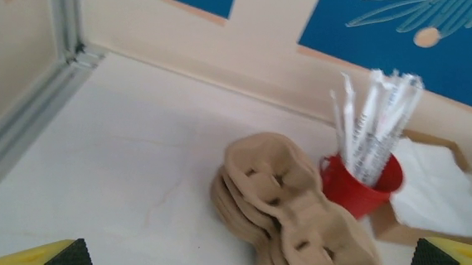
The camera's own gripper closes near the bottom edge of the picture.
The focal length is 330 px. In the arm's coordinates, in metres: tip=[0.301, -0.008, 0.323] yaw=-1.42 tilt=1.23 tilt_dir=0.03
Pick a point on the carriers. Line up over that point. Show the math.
Carriers: pixel (297, 233)
Spot straight below the gripper: below the picture
Error right in the picture ≈ 0.126 m
Error up in the picture ≈ 0.128 m
Picture right, in the arm's axes = (cos(yaw), sin(yaw)) = (cos(-1.42), sin(-1.42)) = (0.150, -0.989)
Picture up, in the arm's axes = (-sin(yaw), cos(yaw)) = (0.989, 0.150)
Move = error right × picture right + error up × picture up = 0.126 × (0.150, -0.989) + 0.128 × (0.989, 0.150) = (0.145, -0.105) m
Goal = tip + move = (0.301, -0.008) + (0.145, -0.105) = (0.446, -0.113) m
Distance to move = √(0.145² + (-0.105)²) = 0.179 m
Lined up already (within 0.02 m)? 0.179 ≥ 0.02, so no
